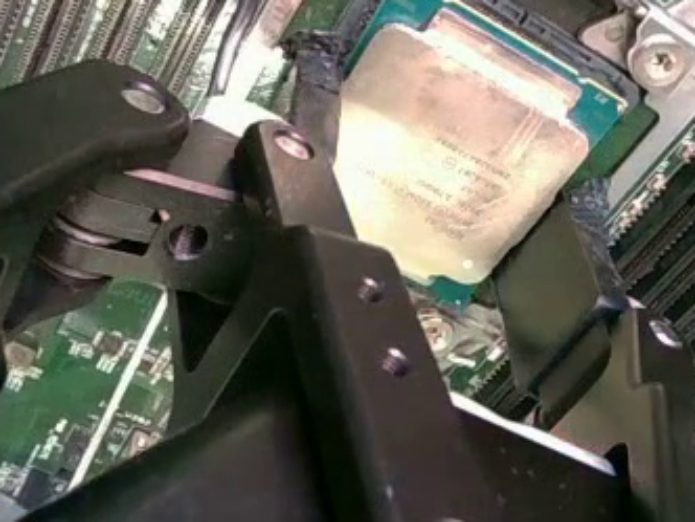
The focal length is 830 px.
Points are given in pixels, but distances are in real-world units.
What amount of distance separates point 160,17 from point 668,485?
106 millimetres

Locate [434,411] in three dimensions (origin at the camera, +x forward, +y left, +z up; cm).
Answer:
(7.5, -0.8, -1.3)

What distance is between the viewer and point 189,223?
0.11m

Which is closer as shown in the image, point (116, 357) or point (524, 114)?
point (524, 114)

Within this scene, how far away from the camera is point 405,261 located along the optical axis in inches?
6.06

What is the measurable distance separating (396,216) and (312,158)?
4.0 cm

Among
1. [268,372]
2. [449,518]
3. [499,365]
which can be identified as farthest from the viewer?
[499,365]

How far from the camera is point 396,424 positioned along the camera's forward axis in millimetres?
72

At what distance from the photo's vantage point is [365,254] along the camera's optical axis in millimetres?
90

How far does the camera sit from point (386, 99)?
0.14 metres

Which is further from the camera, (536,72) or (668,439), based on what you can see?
(536,72)

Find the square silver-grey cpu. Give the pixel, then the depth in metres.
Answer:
(463,133), 0.139 metres

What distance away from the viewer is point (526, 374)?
0.439 ft

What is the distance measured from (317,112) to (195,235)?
0.03 meters

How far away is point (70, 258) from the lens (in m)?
0.10

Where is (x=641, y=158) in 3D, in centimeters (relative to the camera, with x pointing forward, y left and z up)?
(15.2, -5.4, 1.9)

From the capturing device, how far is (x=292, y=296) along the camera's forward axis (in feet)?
0.28

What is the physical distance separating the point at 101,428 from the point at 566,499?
5.62 inches
